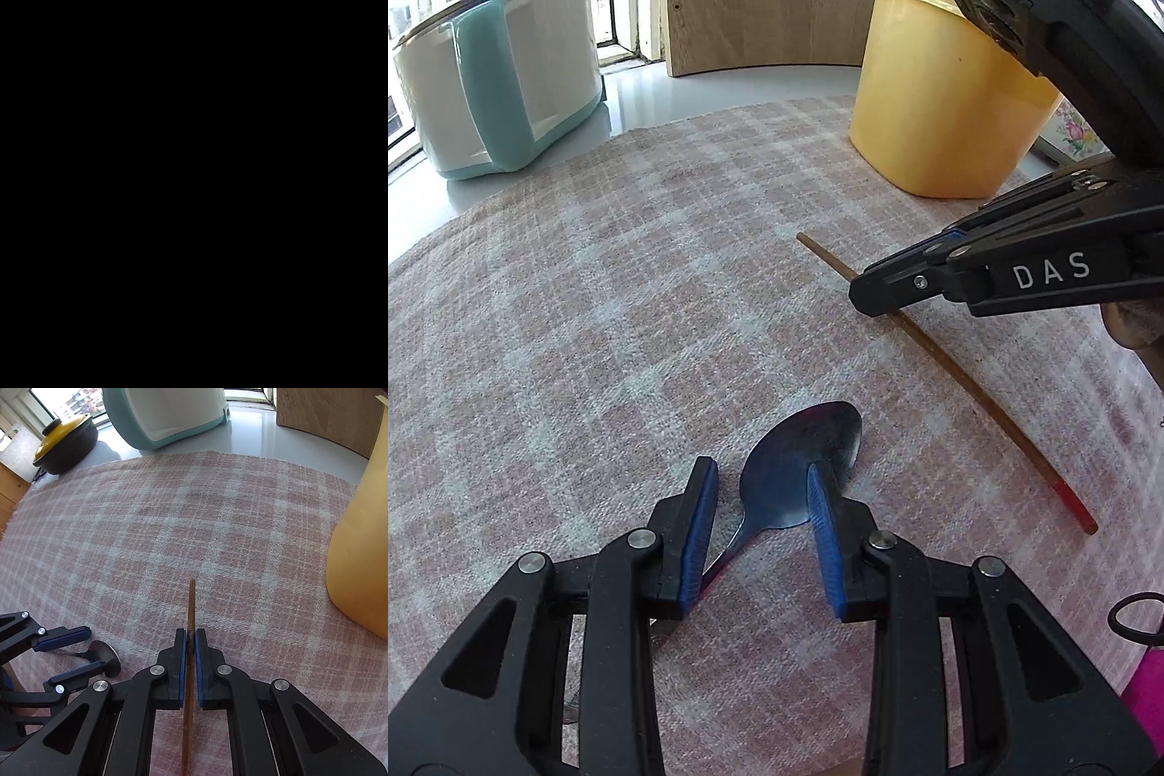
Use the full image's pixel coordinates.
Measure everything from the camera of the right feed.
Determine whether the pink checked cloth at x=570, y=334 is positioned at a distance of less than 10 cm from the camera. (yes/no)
no
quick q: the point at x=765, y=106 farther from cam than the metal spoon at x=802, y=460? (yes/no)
yes
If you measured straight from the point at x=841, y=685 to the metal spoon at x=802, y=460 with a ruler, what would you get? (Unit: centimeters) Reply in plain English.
My estimate is 8.9 cm.
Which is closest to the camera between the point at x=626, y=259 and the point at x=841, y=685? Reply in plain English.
The point at x=841, y=685 is closest.
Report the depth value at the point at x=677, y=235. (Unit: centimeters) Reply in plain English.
Close to 16.7 cm.
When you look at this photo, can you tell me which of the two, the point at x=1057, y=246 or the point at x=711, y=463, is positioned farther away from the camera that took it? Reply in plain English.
It would be the point at x=711, y=463.
